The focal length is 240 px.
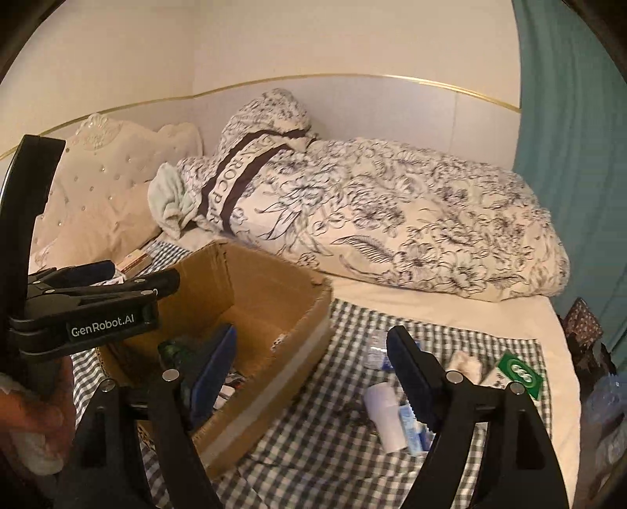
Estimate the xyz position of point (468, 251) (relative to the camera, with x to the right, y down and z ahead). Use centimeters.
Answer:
(34.3, -2.5, 45.7)

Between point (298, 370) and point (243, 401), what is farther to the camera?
point (298, 370)

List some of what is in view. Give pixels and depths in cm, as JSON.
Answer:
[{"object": "white tube", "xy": [386, 411], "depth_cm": 25.6}, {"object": "blue pack", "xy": [412, 429], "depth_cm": 22.9}, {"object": "box", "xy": [274, 298], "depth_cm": 38.7}]

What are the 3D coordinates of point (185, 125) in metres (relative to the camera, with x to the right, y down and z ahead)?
(-0.931, -1.003, 1.373)

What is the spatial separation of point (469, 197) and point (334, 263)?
0.440 m

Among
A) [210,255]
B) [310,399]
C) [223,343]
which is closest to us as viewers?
[223,343]

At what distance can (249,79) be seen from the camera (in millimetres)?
1142

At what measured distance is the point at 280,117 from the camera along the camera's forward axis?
0.775 meters

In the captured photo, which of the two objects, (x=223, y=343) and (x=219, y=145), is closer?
(x=223, y=343)

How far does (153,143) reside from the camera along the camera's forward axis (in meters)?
1.169

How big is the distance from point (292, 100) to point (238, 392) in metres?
1.117

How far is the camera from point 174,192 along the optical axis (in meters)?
0.718

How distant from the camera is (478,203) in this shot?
532 mm

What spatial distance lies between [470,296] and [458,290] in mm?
39

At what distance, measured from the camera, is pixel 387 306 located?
481 millimetres

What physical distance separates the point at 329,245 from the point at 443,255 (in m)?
0.250

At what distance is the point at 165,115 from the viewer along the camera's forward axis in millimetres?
1226

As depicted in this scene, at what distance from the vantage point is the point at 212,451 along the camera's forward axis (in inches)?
6.00
